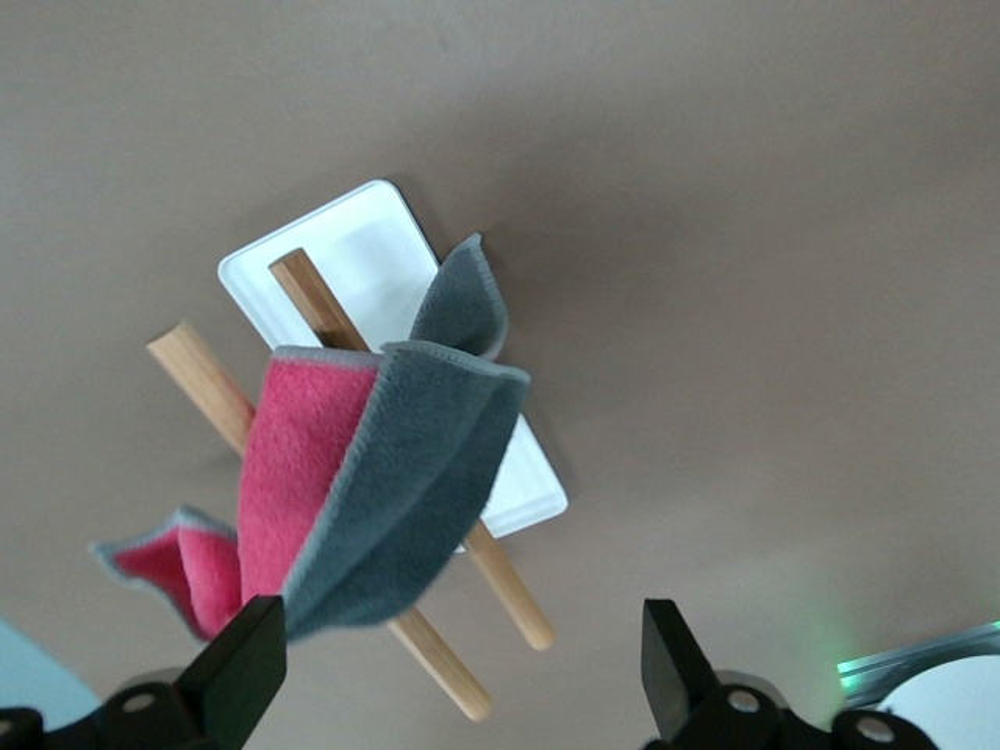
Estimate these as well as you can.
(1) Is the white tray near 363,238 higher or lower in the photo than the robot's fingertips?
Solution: higher
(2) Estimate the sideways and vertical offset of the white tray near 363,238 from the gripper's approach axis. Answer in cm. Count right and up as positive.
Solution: [-6, 12]
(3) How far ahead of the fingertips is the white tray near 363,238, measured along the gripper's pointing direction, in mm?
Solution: 164
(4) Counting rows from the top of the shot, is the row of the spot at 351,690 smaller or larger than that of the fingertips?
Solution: larger
